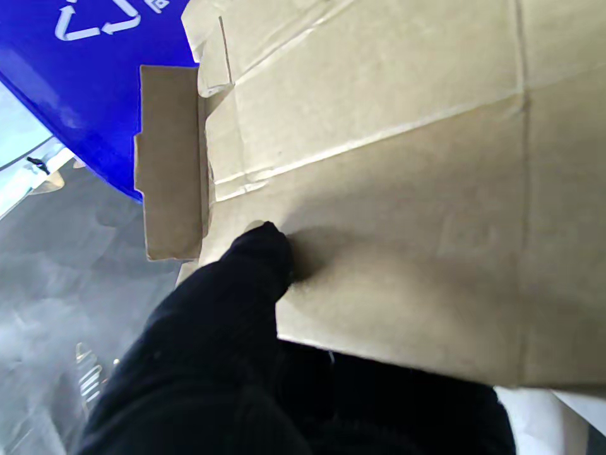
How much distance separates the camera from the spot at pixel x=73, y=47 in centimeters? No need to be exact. About 28 centimeters.
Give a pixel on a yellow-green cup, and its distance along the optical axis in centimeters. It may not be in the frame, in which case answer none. none
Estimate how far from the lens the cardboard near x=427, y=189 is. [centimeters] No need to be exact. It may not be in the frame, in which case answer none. About 9 centimeters.
